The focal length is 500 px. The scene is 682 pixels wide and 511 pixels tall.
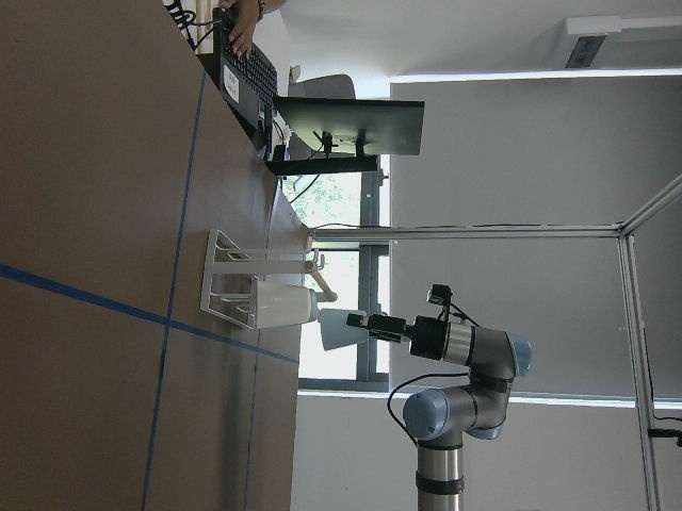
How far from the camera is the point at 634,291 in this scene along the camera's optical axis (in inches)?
51.82

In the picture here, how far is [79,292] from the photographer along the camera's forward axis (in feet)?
1.590

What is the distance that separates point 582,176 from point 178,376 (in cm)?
259.8

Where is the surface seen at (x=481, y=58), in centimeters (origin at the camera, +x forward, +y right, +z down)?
(266.8, 75.2, -108.1)

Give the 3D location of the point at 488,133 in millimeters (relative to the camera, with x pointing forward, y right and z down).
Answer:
(2823, 837, -712)

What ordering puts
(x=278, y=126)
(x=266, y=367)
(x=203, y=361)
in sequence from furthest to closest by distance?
(x=278, y=126)
(x=266, y=367)
(x=203, y=361)

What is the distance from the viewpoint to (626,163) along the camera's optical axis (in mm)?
2674

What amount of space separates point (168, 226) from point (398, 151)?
2.764 ft

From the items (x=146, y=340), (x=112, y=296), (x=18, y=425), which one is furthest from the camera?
(x=146, y=340)

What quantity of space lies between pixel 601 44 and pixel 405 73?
3.287ft

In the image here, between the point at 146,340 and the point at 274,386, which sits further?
the point at 274,386

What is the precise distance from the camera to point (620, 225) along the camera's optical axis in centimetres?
137.0

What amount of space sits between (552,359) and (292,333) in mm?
1659

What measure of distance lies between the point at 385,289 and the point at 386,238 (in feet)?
4.597

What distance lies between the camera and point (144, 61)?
0.601 m

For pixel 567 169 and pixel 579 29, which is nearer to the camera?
pixel 579 29

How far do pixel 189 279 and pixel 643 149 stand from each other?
2.765 meters

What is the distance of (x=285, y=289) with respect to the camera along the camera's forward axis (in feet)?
2.525

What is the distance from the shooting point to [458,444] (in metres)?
0.813

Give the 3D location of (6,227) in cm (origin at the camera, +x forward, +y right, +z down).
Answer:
(39.7, -26.9, -2.5)

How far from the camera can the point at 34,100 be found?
42.5 cm

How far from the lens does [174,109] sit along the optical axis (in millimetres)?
678
